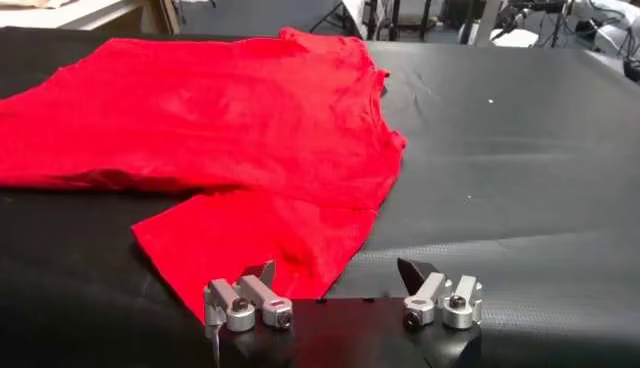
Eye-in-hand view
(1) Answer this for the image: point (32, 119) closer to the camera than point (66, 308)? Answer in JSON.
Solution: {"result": false}
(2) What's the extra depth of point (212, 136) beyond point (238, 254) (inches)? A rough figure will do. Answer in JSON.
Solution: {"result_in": 5}
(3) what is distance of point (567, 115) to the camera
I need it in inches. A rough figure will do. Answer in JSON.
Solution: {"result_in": 16}
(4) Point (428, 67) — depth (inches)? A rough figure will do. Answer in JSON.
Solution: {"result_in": 21}
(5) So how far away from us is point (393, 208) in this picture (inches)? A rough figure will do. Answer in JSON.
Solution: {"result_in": 11}
